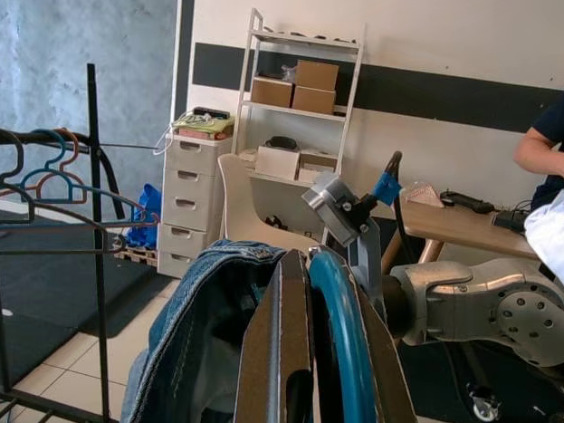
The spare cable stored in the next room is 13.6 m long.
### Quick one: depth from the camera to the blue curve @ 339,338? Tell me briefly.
67 millimeters from the camera.

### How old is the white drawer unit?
The photo can't tell how old the drawer unit is.

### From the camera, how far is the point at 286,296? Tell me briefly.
81 millimeters or so.

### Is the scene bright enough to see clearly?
Yes, the room is evenly lit and most things are easy to make out.

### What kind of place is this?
It is an indoor room with shelving, a table, a clothes rack and robot equipment.

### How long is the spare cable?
13.6 m

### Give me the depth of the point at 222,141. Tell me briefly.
Approximately 1615 millimeters.

